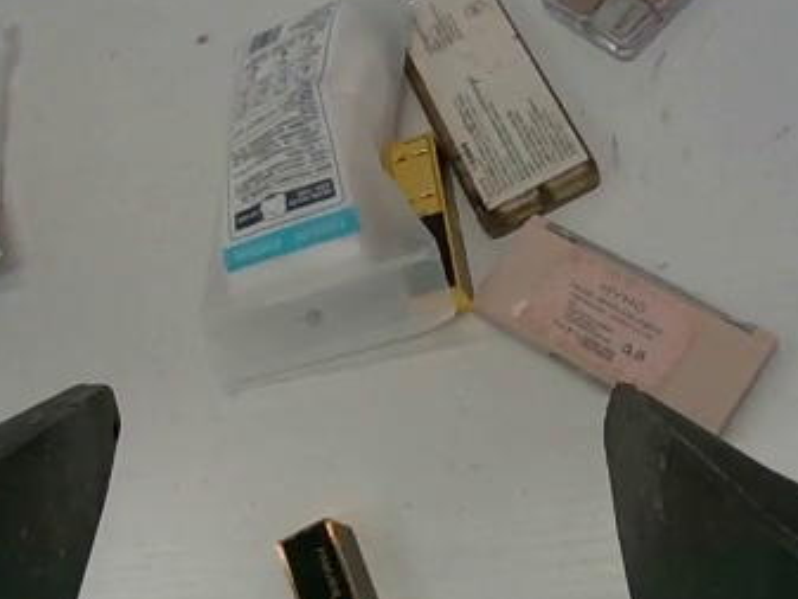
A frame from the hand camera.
Name the horizontal side of the long packet, as seen in the picture, where the gripper is.
A) left
B) right
-> B)
Which way, left or right, should the long packet be dragged across the image to reach the flat palette?
A) left
B) right
-> B)
